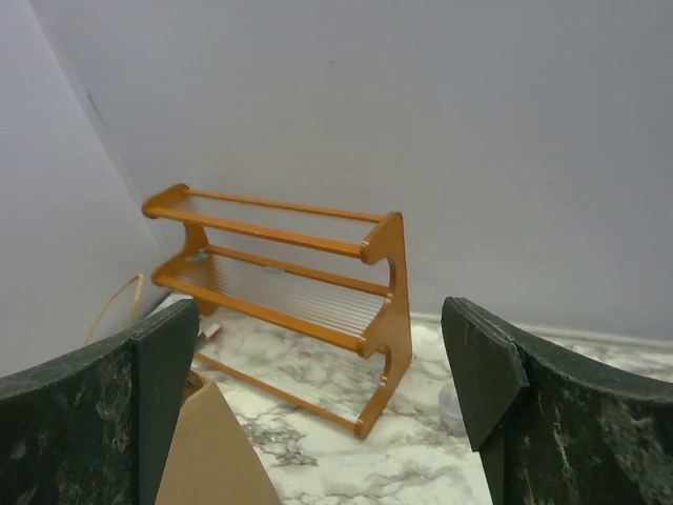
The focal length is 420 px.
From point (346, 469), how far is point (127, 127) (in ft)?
2.529

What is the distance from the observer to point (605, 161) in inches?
23.17

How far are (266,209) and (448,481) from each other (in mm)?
522

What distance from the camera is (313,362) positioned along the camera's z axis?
0.783 metres

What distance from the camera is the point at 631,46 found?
508mm

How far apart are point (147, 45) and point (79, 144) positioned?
0.869 feet

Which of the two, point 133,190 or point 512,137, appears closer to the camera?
point 512,137

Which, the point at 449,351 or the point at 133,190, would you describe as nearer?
the point at 449,351

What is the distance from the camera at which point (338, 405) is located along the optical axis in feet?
2.276

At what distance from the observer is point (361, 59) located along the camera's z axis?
622mm

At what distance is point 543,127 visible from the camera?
59.1 cm

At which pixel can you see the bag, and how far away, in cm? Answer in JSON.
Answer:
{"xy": [210, 452], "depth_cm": 38.4}

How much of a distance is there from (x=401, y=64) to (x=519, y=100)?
178 millimetres

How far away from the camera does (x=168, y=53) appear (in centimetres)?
72.3

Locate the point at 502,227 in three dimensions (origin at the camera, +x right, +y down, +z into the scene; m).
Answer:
(0.276, -0.045, 0.697)

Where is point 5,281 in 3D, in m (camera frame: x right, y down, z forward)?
(-0.595, 0.048, 0.731)

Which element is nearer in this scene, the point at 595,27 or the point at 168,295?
the point at 595,27

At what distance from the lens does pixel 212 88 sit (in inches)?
28.87
